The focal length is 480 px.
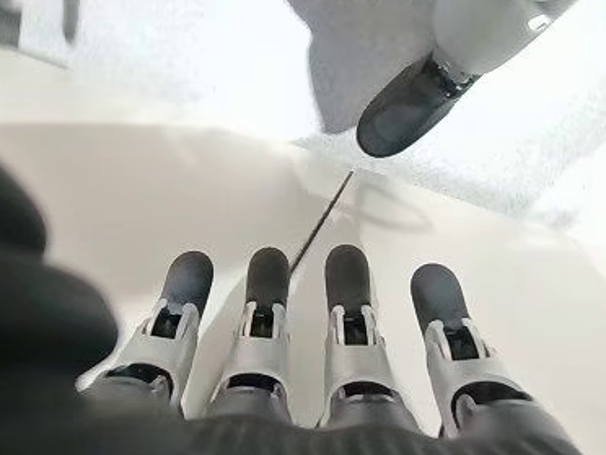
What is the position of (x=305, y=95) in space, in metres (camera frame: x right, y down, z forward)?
(0.001, -0.143, 0.546)

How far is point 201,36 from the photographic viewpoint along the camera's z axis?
55.1cm

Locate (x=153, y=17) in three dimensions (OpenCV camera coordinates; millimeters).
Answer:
(-167, -233, 554)

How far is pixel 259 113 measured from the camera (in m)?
0.558

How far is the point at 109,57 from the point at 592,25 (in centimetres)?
50.6

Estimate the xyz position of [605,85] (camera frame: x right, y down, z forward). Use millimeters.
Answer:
(296, -138, 517)

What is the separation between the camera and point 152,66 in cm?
56.5

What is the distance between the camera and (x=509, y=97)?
1.755 feet

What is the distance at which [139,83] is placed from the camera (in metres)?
0.573

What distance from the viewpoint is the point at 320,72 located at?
0.540 m

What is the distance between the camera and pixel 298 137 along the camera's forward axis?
554 mm

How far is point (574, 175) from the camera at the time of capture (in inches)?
21.15

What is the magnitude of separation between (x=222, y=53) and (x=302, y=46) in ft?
0.290

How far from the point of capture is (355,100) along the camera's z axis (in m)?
0.538
